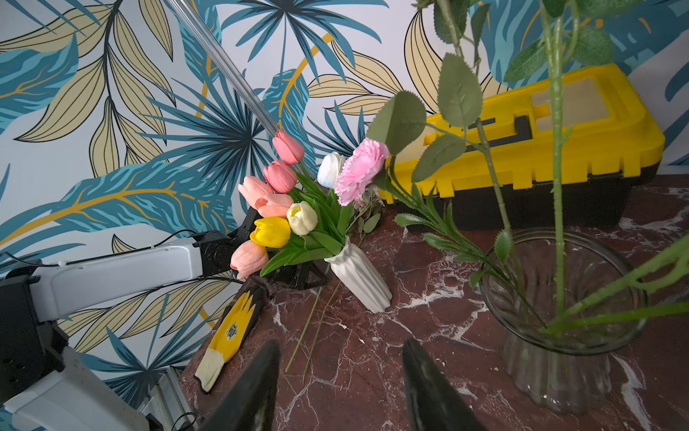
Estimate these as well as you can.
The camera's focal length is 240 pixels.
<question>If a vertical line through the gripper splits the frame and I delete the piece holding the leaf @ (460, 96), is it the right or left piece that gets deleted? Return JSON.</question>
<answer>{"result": "right"}</answer>
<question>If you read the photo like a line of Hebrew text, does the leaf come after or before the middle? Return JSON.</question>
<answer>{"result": "before"}</answer>
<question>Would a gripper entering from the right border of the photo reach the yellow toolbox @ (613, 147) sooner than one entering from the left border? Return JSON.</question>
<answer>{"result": "yes"}</answer>
